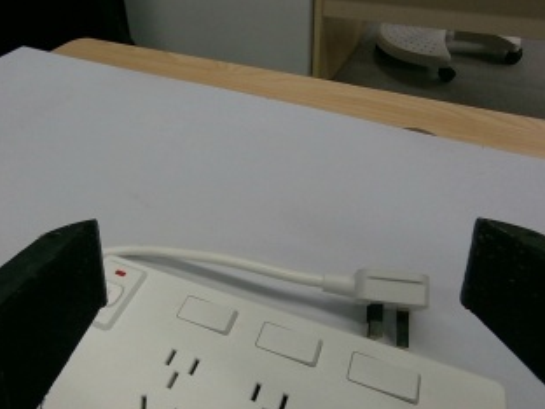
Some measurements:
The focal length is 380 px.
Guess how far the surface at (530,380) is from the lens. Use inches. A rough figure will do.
around 8 inches
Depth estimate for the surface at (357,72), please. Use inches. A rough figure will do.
around 65 inches
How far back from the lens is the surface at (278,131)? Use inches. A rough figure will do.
around 14 inches
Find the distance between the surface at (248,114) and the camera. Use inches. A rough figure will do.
around 15 inches
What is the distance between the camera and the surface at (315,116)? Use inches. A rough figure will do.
around 14 inches
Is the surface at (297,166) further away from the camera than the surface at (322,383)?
yes
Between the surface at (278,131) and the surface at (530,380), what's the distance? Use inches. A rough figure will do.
around 10 inches
